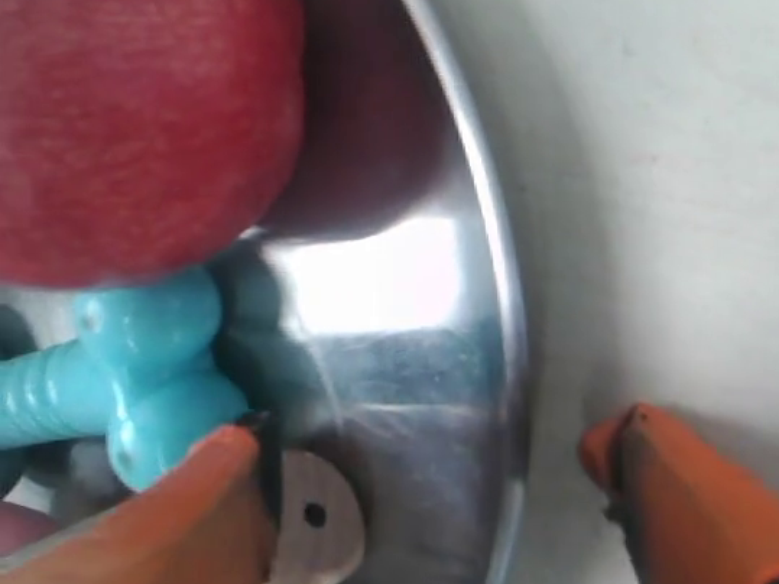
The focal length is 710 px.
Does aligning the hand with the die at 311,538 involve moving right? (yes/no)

No.

